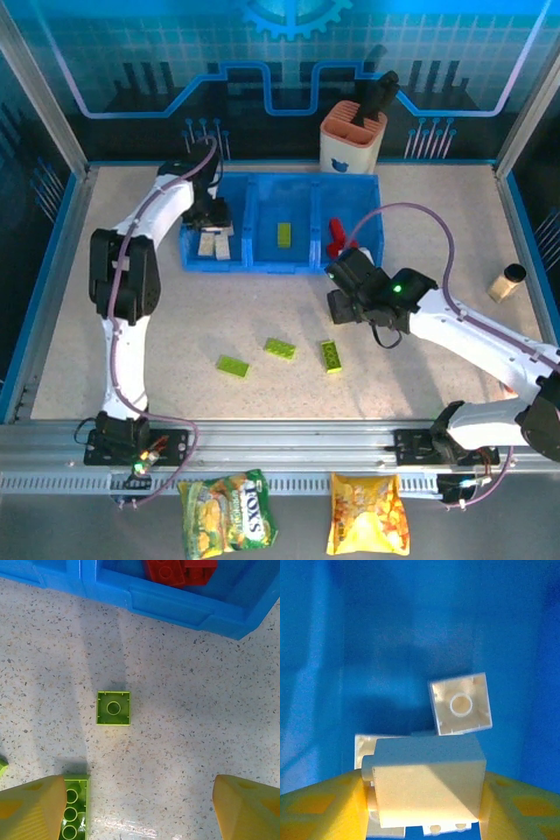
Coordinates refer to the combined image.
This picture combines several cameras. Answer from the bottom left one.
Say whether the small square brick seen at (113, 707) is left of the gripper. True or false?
True.
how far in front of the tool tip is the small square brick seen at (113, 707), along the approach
12.3 centimeters.
